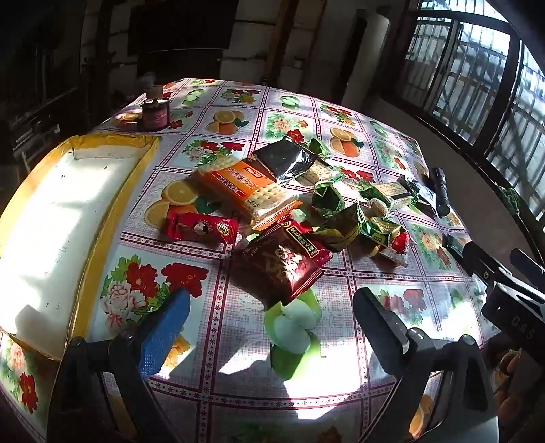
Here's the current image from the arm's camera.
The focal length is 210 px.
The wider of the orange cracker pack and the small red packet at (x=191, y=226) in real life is the orange cracker pack.
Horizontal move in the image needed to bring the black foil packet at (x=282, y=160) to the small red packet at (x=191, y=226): left.
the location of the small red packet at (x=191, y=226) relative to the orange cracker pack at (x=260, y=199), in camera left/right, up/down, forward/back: 60mm to the left, 30mm down and 41mm back
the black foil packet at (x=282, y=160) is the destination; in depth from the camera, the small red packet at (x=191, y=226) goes farther
